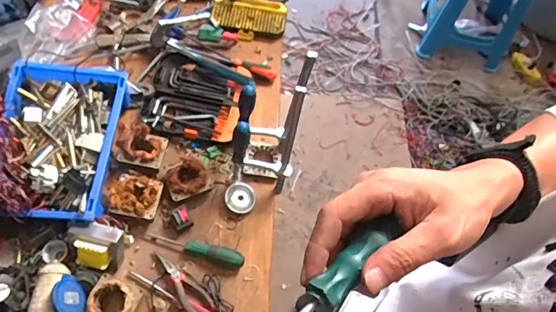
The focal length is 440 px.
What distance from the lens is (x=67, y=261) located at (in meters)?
0.797

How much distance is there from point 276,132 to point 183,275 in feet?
1.115

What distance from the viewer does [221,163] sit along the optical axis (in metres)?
0.932

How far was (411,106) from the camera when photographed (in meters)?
2.033

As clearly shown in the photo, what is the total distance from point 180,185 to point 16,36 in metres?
0.533

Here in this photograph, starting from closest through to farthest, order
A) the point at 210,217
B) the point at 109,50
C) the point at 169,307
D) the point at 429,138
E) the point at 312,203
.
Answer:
the point at 169,307, the point at 210,217, the point at 109,50, the point at 312,203, the point at 429,138

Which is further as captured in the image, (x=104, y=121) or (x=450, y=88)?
(x=450, y=88)

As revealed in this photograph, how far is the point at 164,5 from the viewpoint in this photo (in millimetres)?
1108

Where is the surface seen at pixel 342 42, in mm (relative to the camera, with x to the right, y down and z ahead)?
(328, -579, 2241)

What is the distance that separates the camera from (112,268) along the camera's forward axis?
804mm

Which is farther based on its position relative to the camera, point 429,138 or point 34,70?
point 429,138

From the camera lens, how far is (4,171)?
2.526 feet

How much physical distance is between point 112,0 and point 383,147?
3.934 ft

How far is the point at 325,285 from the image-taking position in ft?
0.821

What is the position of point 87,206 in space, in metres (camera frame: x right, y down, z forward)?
(-0.333, 0.089, 0.769)

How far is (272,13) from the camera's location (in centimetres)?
115.5

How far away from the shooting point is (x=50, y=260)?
78.1 centimetres

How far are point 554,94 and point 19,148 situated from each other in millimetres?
2357

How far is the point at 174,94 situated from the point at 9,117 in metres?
0.320

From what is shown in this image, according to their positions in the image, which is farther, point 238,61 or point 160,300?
point 238,61

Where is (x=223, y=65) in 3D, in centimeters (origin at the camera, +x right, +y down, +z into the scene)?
(-12.6, -21.0, 101.3)

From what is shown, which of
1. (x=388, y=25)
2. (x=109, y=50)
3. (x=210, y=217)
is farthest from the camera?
(x=388, y=25)

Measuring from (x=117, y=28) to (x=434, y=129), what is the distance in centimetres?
147.0
